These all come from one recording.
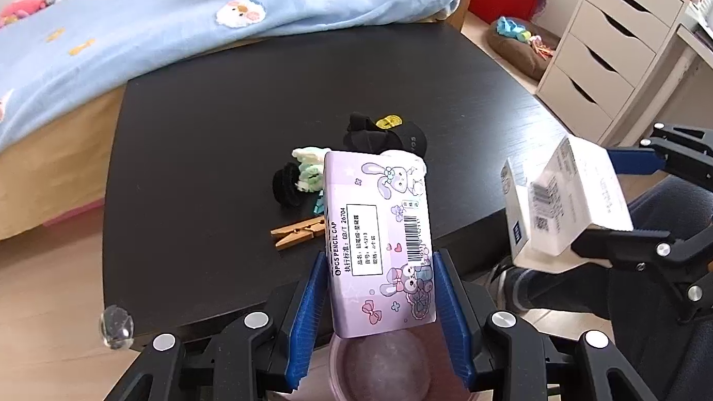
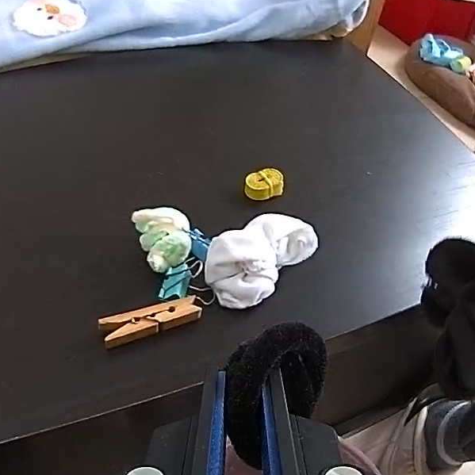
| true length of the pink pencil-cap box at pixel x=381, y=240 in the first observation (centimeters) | 6.3 |
